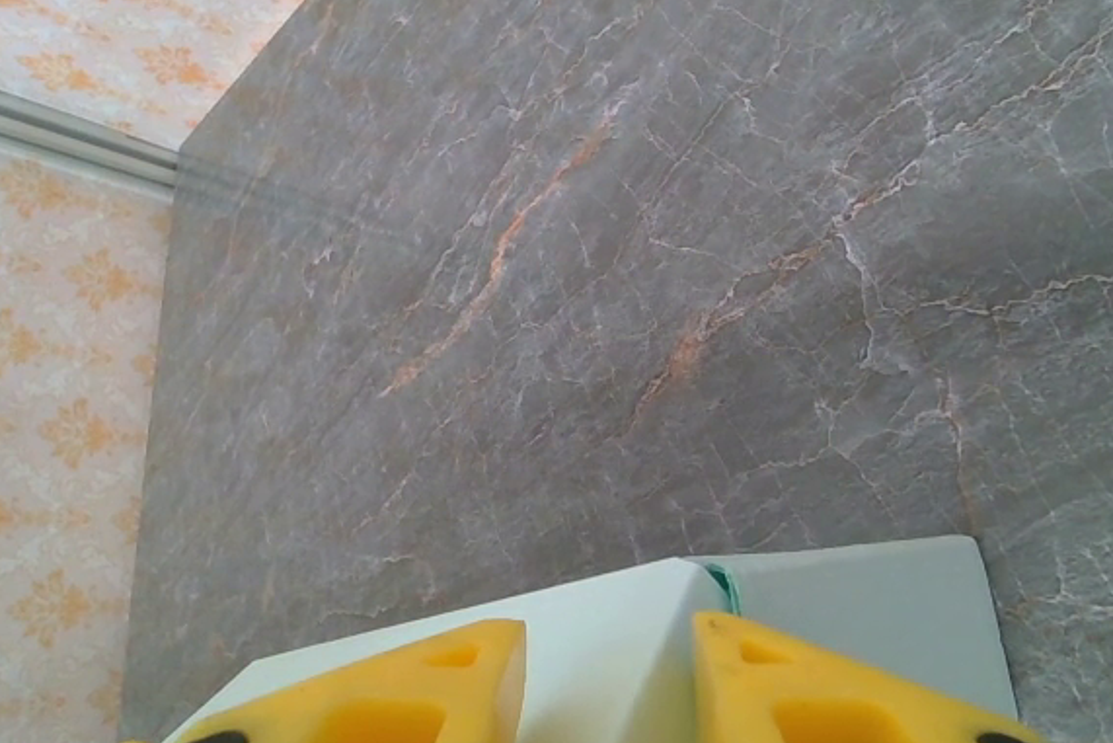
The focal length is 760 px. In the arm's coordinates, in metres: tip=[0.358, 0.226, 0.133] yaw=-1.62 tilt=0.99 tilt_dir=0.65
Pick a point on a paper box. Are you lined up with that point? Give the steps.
Paper box: at (856, 595)
Going straight down, the gripper lands at: (624, 649)
Gap right in the picture ≈ 0.003 m
Gap up in the picture ≈ 0.004 m
Picture right, in the arm's axes = (cos(yaw), sin(yaw)) = (cos(-1.62), sin(-1.62)) = (-0.049, -0.999)
Picture up, in the arm's axes = (-sin(yaw), cos(yaw)) = (0.999, -0.049)
Move = gap right × picture right + gap up × picture up = 0.003 × (-0.049, -0.999) + 0.004 × (0.999, -0.049) = (0.004, -0.003) m
Goal = tip + move = (0.358, 0.226) + (0.004, -0.003) = (0.362, 0.223) m
Length of the move = √(0.004² + (-0.003)²) = 0.005 m
Lined up (within 0.02 m)? 0.005 < 0.02, so yes
